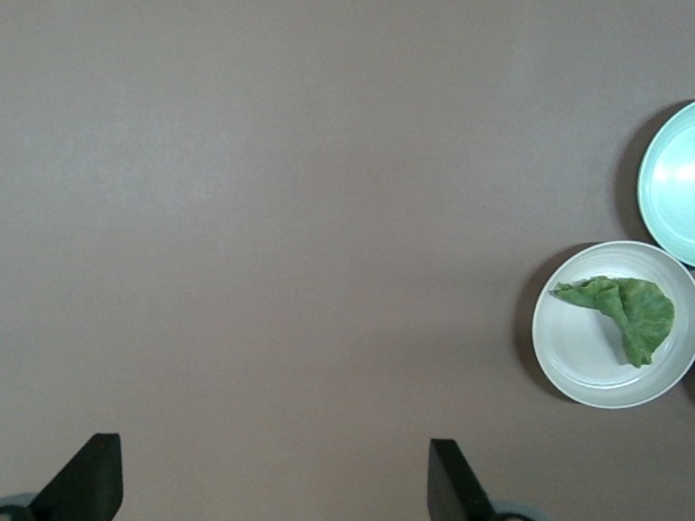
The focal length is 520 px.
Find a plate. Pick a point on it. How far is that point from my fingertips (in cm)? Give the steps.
Where the fingertips would meet: pixel (275, 464), depth ≈ 16.4 cm
Plate: pixel (578, 341), depth ≈ 62.0 cm
Forward = object depth − fingertip depth = 62.0 − 16.4 = 45.6 cm
Right of the fingertips ≈ 33.2 cm
Down from the fingertips ≈ 2.7 cm
Total distance = √(forward² + right² + down²) = √(45.6² + 33.2² + 2.7²) = 56.5 cm
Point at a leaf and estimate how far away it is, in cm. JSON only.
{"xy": [637, 307], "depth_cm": 60.1}
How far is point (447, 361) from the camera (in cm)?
63.2
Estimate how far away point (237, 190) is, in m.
0.614
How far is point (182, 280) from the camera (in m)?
0.626
